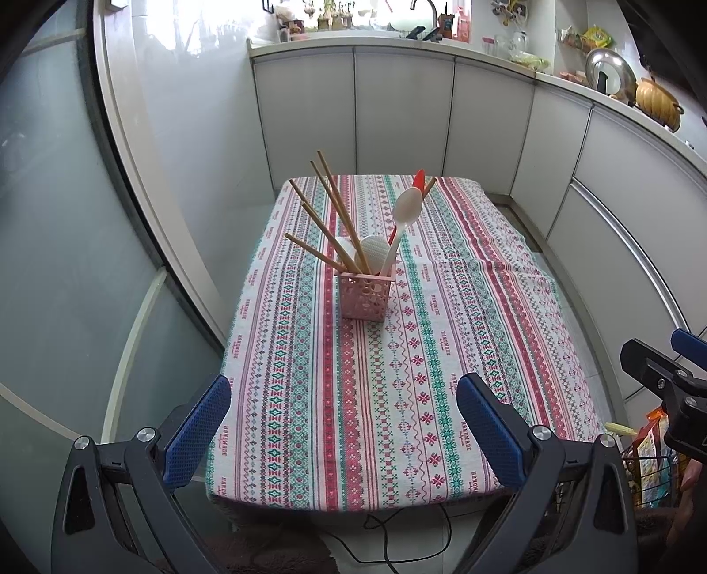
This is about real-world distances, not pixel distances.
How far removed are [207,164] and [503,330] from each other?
0.784 meters

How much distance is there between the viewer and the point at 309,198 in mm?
666

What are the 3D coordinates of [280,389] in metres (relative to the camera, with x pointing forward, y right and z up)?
(0.347, -0.088, -0.123)

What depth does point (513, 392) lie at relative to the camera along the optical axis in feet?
1.076

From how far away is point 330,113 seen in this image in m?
0.931

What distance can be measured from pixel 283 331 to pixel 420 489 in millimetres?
297

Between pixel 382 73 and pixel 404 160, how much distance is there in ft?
1.362

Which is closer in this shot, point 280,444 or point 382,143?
point 280,444

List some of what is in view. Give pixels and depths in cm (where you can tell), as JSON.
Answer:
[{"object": "cable", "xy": [386, 543]}, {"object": "white rice paddle", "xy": [376, 252], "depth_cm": 34.8}, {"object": "glass door", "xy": [53, 264]}, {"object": "pink perforated utensil holder", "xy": [365, 296], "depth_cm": 37.3}, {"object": "red spoon", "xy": [418, 179], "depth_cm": 31.8}, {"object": "striped tablecloth", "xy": [397, 397], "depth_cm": 33.9}]

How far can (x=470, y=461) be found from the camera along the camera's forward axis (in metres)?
0.273

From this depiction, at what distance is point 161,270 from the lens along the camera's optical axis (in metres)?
0.324

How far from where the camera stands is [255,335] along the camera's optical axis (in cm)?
40.4

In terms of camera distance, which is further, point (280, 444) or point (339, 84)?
point (339, 84)

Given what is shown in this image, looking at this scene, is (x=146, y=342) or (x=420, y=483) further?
(x=146, y=342)

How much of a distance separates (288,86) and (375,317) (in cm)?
101.0

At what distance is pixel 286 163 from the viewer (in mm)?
1109

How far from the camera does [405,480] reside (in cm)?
26.4

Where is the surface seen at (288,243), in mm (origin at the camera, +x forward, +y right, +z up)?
(552, -120, 114)
